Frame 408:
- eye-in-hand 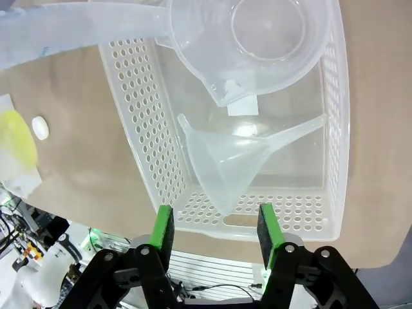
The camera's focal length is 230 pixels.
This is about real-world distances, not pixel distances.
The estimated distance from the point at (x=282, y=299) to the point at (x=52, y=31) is 6.6 inches.
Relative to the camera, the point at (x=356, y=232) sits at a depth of 11.2 inches.
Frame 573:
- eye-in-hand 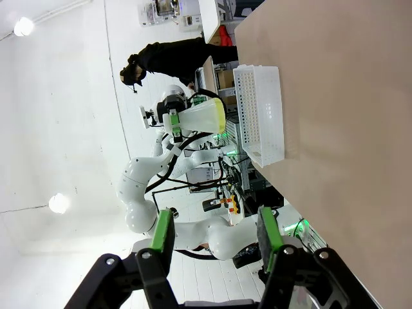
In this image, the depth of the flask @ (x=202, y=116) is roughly 25.7 inches.
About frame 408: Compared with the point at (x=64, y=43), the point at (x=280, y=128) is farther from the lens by 5.9 inches.
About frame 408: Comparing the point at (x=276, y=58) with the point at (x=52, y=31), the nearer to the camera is the point at (x=52, y=31).
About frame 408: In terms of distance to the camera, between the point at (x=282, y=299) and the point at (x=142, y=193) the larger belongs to the point at (x=142, y=193).
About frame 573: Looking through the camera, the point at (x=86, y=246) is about 146.5 inches away.
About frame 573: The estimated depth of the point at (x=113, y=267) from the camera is 3.5 inches.
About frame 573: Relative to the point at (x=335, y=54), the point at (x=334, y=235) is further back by 4.1 inches.
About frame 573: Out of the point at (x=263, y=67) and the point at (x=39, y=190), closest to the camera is the point at (x=263, y=67).
